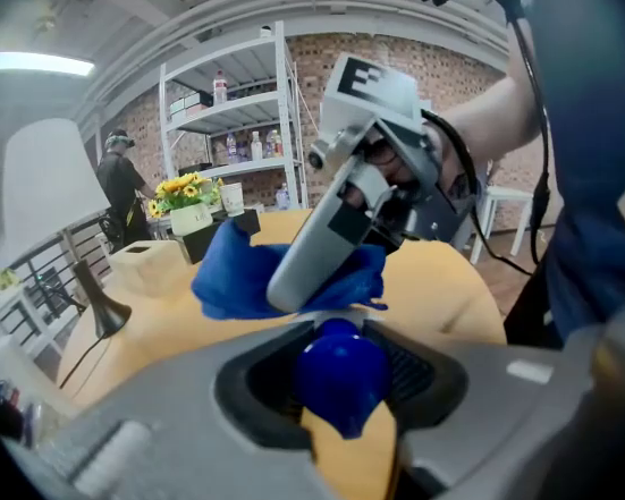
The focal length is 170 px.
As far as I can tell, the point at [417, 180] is 0.11 m from the camera.
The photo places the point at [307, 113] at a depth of 1.30 m.
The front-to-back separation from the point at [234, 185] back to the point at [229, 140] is 0.50 m.
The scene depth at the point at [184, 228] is 0.44 m.
